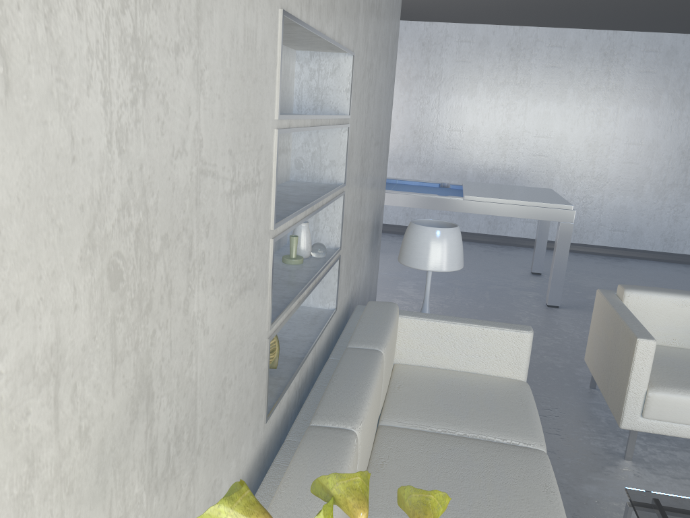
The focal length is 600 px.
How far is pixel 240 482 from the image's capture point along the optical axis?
721 mm

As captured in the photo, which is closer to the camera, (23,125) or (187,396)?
(23,125)

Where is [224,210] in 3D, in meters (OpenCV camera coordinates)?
(-0.22, -0.09, 1.08)

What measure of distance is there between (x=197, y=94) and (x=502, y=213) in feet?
13.8

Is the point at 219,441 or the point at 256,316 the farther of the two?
the point at 256,316

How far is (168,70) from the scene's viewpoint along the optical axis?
818 millimetres

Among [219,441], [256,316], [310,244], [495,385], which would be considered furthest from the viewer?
[495,385]

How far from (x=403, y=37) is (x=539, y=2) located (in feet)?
6.47

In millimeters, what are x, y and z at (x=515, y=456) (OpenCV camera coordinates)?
(579, 668, 2025)

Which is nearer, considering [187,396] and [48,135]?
[48,135]

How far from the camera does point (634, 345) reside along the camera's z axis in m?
2.63

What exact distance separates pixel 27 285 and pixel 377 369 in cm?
149

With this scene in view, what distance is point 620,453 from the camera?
2.80 m

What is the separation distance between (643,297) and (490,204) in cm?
187

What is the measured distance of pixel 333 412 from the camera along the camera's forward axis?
5.47 ft

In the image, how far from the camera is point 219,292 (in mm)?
1102

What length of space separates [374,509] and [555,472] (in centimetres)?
125

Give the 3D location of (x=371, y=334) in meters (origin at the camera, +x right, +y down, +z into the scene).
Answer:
(0.10, 0.28, 2.26)

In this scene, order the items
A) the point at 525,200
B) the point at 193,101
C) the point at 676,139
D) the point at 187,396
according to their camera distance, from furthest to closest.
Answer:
1. the point at 676,139
2. the point at 525,200
3. the point at 187,396
4. the point at 193,101

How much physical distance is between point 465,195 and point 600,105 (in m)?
2.91

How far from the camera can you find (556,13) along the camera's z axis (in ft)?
18.8

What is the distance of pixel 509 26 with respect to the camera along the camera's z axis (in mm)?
6702

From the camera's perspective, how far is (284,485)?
1335 mm
